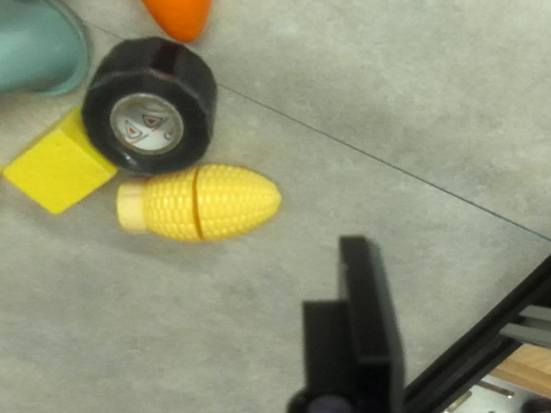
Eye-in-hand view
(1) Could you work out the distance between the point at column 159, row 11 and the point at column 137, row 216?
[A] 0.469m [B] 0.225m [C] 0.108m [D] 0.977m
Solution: C
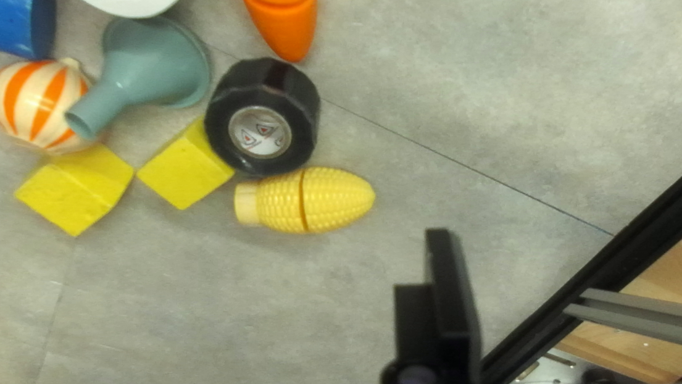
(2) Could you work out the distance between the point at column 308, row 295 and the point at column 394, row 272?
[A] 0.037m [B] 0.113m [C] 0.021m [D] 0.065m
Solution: D
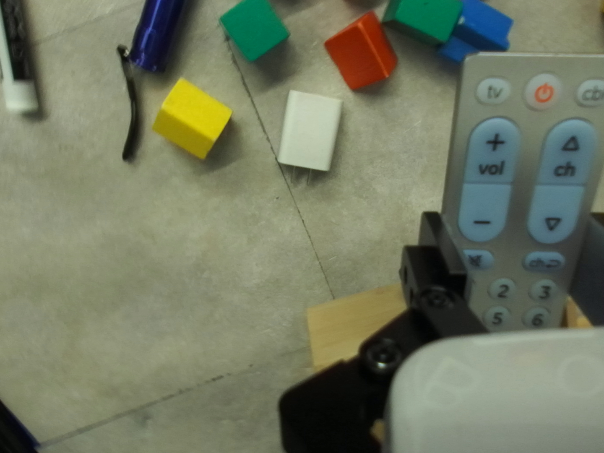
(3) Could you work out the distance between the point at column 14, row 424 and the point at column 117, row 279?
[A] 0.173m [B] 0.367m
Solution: A
